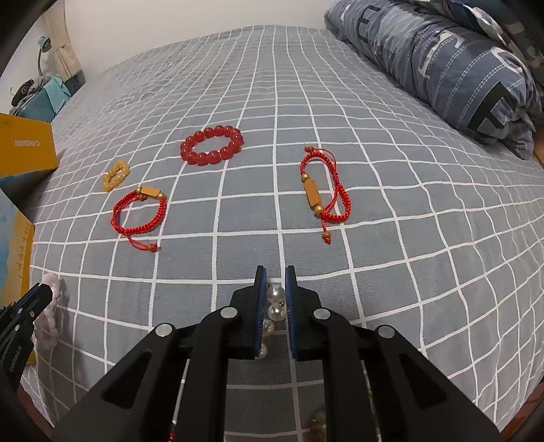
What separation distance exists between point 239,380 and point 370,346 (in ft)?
0.293

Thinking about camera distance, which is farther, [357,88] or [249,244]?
[357,88]

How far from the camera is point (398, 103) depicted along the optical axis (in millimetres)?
318

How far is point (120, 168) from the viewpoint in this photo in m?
0.213

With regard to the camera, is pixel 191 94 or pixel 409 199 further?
pixel 191 94

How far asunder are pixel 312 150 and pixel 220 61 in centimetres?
55.2

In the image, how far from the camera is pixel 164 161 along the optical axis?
213 mm

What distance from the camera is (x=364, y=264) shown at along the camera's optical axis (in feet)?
0.463

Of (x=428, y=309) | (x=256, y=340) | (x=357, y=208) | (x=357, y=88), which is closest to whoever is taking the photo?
(x=256, y=340)

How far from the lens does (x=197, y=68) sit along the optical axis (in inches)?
18.72

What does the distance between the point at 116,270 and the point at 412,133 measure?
382 millimetres

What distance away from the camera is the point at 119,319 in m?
0.115

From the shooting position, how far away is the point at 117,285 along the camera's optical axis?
0.129 m

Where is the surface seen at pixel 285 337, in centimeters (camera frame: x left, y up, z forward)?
(-0.5, -7.3, 11.7)

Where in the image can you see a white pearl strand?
(274, 307)

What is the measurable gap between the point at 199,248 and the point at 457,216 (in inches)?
9.51

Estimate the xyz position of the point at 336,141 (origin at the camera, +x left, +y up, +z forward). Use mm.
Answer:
(-67, 92, 221)

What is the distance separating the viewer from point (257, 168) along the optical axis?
0.646 ft
